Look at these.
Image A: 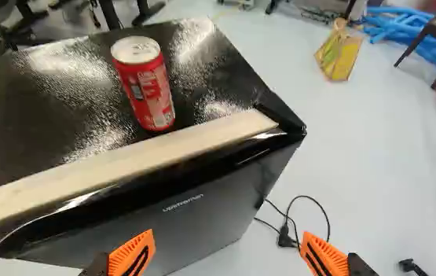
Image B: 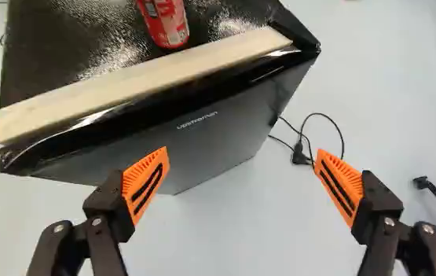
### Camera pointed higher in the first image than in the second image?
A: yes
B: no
A

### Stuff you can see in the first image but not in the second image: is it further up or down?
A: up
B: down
A

